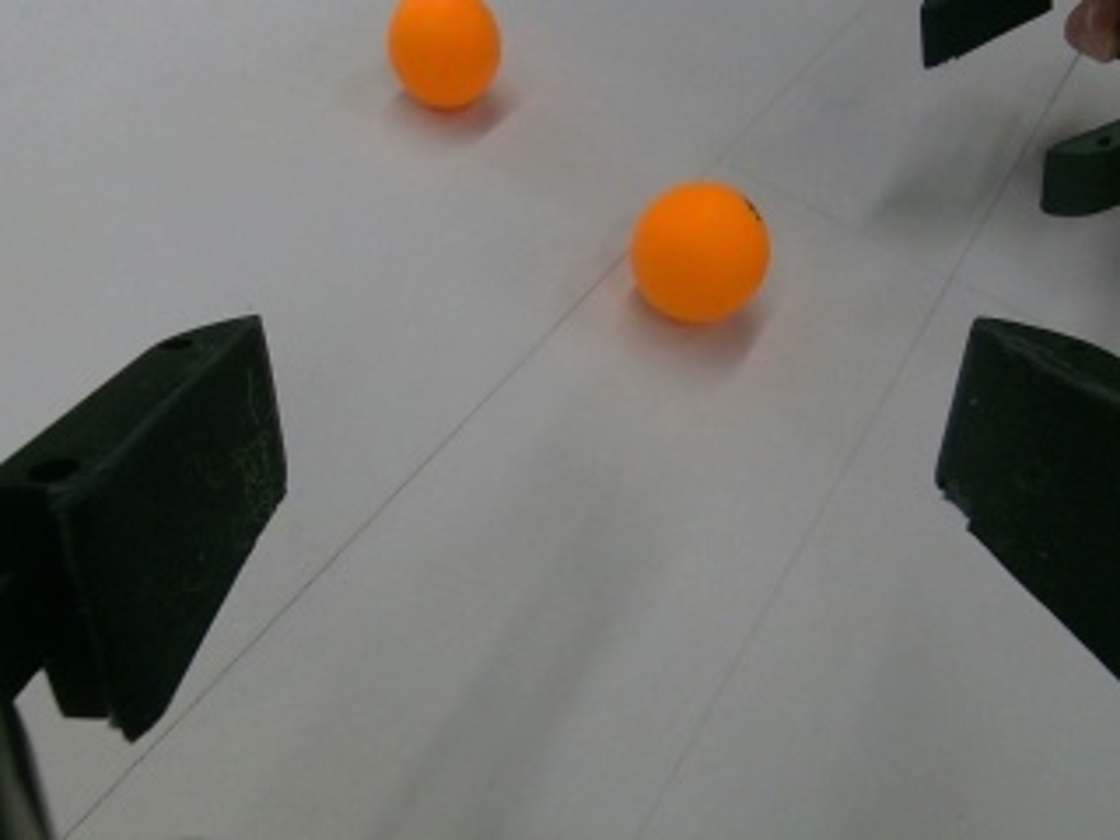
I need the width of the orange ball @ (701, 246). Report lengths in mm.
Answer:
Looks like 38 mm.
How far from the camera would you say the orange ball @ (701, 246) is? Report lengths in mm.
Answer:
The depth is 206 mm.
